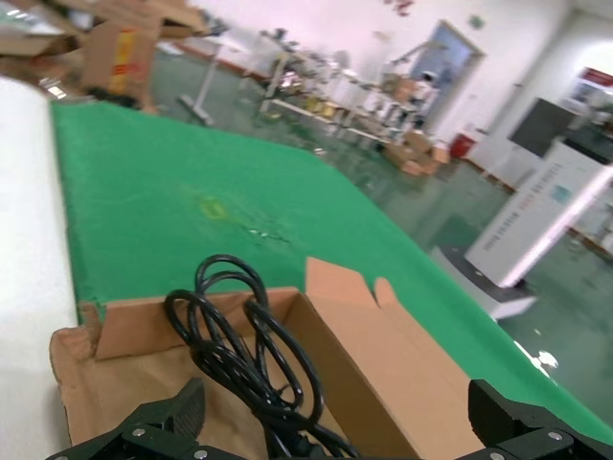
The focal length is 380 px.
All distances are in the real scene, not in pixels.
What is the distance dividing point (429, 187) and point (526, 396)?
438.4 centimetres

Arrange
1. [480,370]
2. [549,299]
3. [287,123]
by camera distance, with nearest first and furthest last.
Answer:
[480,370], [549,299], [287,123]

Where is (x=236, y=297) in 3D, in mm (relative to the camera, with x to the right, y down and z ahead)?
(-61, 55, 317)

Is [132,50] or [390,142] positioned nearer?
[132,50]

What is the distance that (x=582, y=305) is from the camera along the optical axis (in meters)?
3.351

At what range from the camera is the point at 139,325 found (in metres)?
0.269

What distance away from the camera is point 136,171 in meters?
0.504

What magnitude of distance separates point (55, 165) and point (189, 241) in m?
0.189

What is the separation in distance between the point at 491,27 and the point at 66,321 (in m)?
6.601

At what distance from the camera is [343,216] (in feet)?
2.331

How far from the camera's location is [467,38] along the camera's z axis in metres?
5.360

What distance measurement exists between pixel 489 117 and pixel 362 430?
7129 millimetres

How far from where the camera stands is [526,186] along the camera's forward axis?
207.0 centimetres

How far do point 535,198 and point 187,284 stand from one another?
7.102 feet

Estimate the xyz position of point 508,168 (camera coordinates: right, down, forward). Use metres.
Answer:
(3.270, -1.049, 6.109)

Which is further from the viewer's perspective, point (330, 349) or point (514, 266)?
point (514, 266)

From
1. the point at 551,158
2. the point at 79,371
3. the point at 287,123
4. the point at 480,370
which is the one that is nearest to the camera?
the point at 79,371

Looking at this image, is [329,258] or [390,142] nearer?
[329,258]

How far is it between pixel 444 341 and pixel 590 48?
22.686ft

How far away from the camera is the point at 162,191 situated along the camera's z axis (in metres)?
0.492

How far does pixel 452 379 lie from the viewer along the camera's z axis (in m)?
0.440

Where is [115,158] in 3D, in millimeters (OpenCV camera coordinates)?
(-261, -100, 505)

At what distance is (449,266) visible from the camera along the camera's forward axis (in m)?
2.169
